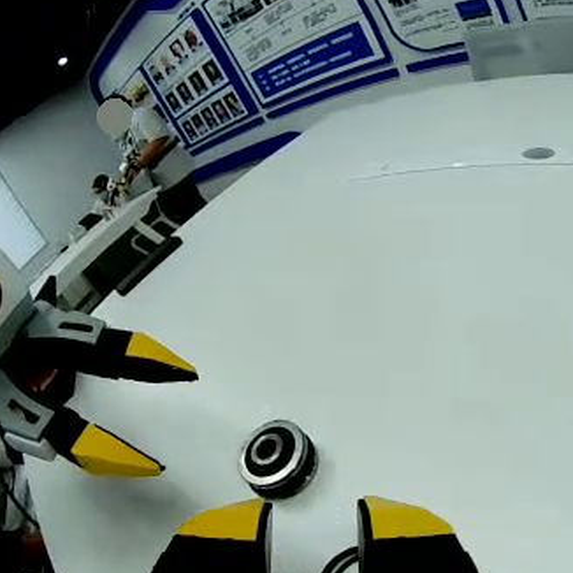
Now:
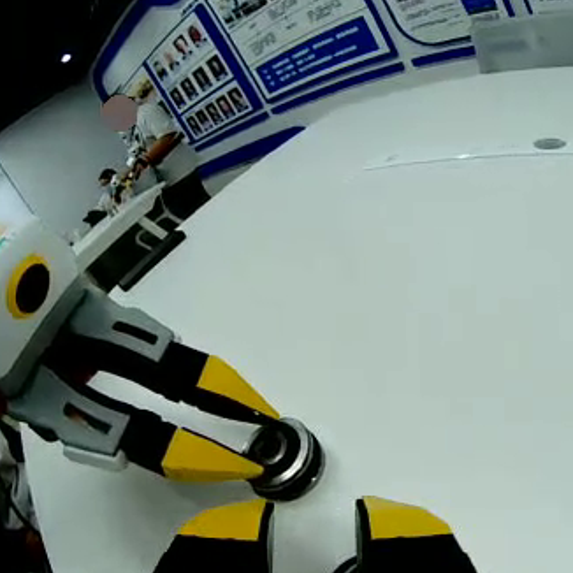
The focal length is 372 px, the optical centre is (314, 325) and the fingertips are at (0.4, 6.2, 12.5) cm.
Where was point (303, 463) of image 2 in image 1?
[298, 462]
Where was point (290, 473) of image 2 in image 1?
[285, 472]
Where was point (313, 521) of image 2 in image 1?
[310, 520]
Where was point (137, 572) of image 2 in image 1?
[137, 571]
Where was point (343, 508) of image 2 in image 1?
[341, 508]
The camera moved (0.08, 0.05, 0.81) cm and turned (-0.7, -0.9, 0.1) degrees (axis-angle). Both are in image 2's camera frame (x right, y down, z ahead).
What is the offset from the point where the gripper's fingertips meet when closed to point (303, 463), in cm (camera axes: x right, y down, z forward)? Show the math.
In image 1: (298, 462)
Lens distortion: small
Without the rotation = (298, 462) rotated by (0.7, 0.9, -0.1) degrees = (304, 457)
Shift in y = 457 - 463 = -6 px, too small to triangulate
Estimated depth ≈ 16.8 cm
Right of the camera ≈ -0.5 cm
Down from the camera ≈ 6.5 cm
Offset = (right, down, depth) - fingertips = (-0.5, 6.5, 16.8) - (0.4, 6.2, 12.5) = (-0.9, 0.3, 4.3) cm
Between the fingers? no
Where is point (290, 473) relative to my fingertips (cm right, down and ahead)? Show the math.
In image 1: (285, 472)
Lens distortion: small
Without the rotation = (285, 472) rotated by (0.7, 0.9, -0.1) degrees = (291, 467)
Shift in y = 467 - 473 = -6 px, too small to triangulate
Estimated depth ≈ 16.6 cm
Right of the camera ≈ -1.1 cm
Down from the camera ≈ 7.0 cm
Offset = (right, down, depth) - fingertips = (-1.1, 7.0, 16.6) - (0.4, 6.2, 12.5) = (-1.5, 0.8, 4.1) cm
Between the fingers? no
